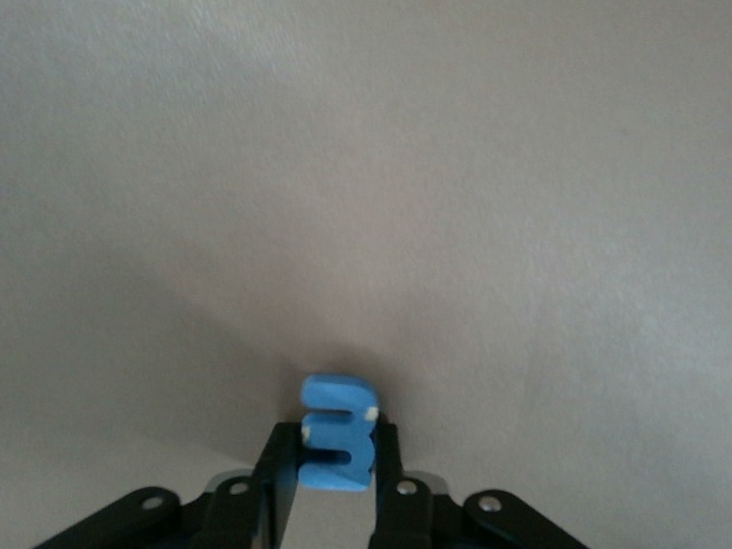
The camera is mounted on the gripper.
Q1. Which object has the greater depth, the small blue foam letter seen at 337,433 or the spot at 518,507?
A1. The small blue foam letter seen at 337,433.

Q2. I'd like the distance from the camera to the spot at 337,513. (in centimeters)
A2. 16.2 cm.

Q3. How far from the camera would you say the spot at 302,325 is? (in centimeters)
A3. 15.1 cm.

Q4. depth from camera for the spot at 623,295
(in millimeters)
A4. 152 mm.

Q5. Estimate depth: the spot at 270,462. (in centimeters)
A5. 13.3 cm.

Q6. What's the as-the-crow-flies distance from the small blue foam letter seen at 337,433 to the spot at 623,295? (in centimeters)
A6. 10.0 cm.

